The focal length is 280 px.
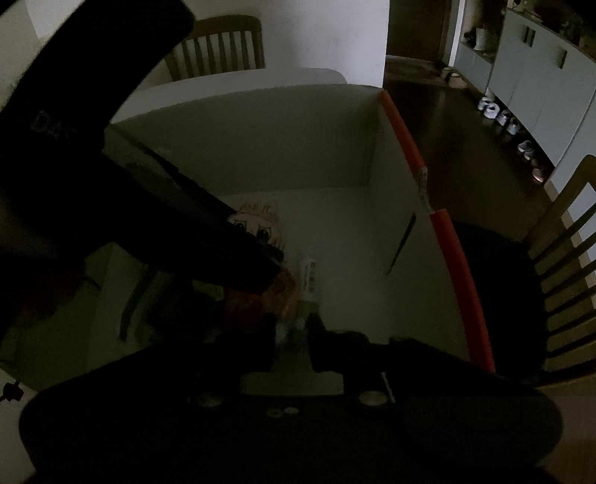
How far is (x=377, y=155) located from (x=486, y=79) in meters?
2.45

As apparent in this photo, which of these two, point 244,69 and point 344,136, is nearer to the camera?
point 344,136

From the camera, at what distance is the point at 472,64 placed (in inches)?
64.49

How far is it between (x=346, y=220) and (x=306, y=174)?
5.6 centimetres

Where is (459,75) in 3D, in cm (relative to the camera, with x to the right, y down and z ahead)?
(151.1, -162.6, 178.6)

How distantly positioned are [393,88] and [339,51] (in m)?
1.13

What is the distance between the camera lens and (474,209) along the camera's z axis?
117.8cm

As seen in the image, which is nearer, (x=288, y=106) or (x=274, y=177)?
(x=288, y=106)

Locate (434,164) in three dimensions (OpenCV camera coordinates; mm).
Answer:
(781, -500, 1337)

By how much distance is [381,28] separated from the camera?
81.8cm

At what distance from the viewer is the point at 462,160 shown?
4.436 feet

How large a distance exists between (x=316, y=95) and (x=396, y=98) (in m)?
1.97

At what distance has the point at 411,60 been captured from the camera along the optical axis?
6.804 feet

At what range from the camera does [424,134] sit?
1.48 m

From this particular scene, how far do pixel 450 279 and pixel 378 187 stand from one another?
0.429ft

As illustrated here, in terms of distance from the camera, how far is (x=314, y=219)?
248 millimetres

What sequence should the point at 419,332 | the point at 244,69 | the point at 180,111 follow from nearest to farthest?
the point at 419,332 < the point at 180,111 < the point at 244,69

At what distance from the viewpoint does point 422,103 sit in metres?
1.67

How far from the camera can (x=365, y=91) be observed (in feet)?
0.58

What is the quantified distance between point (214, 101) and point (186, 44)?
1.11 m

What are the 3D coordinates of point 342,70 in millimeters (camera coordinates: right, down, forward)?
(220, -816, 1017)

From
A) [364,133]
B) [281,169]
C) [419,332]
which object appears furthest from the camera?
[281,169]
